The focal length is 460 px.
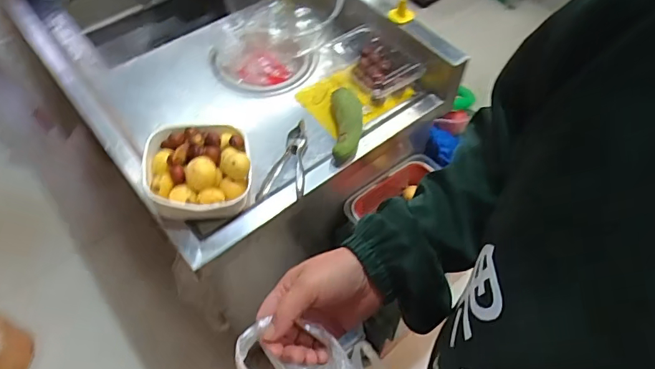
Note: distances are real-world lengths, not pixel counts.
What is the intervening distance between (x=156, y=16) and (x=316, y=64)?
0.595m

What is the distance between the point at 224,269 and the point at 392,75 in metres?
0.582

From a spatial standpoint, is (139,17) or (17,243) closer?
(139,17)

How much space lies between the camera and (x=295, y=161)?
0.824m

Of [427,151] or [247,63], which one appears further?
[427,151]

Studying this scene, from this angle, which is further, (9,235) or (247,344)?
(9,235)

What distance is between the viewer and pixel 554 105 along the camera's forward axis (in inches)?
10.72

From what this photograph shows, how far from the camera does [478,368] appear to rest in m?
0.274

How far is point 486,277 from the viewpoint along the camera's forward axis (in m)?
0.288

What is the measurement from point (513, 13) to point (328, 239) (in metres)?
2.042

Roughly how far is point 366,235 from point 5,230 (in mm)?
1673

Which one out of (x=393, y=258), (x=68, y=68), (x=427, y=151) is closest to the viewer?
(x=393, y=258)

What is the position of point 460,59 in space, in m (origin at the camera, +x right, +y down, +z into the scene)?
(0.242, -0.228, 0.838)

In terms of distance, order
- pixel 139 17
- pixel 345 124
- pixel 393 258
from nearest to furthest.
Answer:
pixel 393 258 → pixel 345 124 → pixel 139 17

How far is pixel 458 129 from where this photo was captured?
1103 millimetres

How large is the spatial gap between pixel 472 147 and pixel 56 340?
4.512 ft

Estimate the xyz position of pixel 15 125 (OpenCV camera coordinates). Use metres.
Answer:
(-1.115, -0.211, 1.662)

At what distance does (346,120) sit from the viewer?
32.09 inches

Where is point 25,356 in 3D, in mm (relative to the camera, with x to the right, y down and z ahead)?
(-827, 470, 1279)

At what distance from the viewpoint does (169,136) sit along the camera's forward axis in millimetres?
754

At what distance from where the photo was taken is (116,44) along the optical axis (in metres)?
1.282

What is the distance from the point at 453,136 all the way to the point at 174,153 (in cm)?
63.7

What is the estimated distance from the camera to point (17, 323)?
1.323 metres
